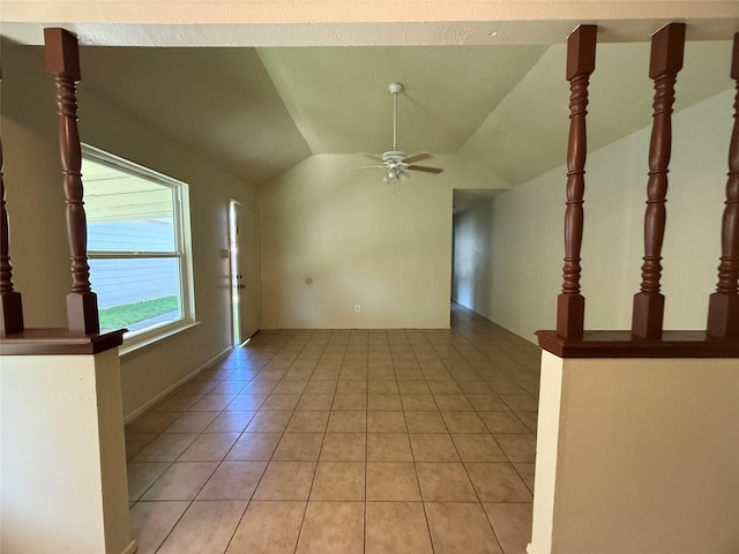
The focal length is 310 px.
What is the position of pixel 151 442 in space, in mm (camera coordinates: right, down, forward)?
(-1508, 1148, 2143)

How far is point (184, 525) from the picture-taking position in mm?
1504

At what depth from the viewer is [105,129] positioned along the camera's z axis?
2.15 metres

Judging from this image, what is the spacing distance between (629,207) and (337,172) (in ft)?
12.6

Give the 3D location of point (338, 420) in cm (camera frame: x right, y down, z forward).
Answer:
(-24, 113, 242)

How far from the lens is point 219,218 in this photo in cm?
387

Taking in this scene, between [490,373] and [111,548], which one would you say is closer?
[111,548]

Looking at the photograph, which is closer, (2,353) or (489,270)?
(2,353)

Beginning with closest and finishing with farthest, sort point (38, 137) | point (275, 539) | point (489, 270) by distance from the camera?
point (275, 539) < point (38, 137) < point (489, 270)

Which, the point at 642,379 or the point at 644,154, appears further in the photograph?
the point at 644,154

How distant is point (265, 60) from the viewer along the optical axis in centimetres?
257

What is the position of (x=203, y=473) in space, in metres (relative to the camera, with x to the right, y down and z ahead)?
(-0.99, 1.18, 1.85)

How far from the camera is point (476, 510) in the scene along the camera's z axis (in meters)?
1.58

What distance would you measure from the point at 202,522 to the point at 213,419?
1020 millimetres

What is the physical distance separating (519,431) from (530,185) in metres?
3.51

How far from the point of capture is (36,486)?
1.23m

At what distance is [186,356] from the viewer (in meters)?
3.17

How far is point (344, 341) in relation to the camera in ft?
15.2

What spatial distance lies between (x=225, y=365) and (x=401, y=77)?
11.7 ft

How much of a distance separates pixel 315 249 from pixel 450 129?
2717 millimetres

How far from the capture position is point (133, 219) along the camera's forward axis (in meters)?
2.61

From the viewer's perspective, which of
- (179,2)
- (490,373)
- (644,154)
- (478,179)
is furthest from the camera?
(478,179)

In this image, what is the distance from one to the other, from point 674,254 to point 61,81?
374cm
